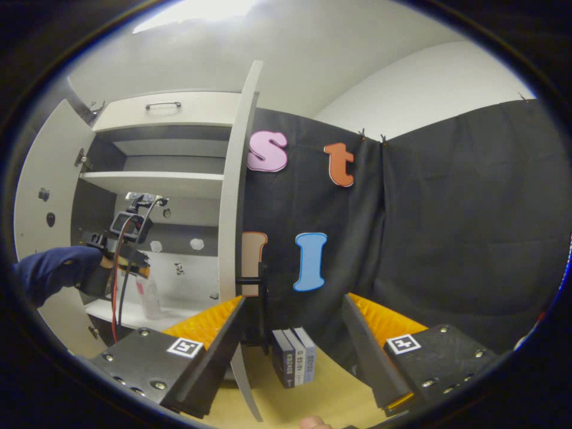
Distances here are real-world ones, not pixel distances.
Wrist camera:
- Please estimate how far the spot at pixel column 207, row 238 lies from the spot at pixel column 175, row 230. A rough figure will do.
- 12 cm.
- the spot at pixel column 184, row 180 vs the spot at pixel column 413, row 325, which is further away
- The spot at pixel column 184, row 180.
- Along the viewing direction, how far away is the spot at pixel column 265, row 220? A rough figure will do.
- 78 cm.
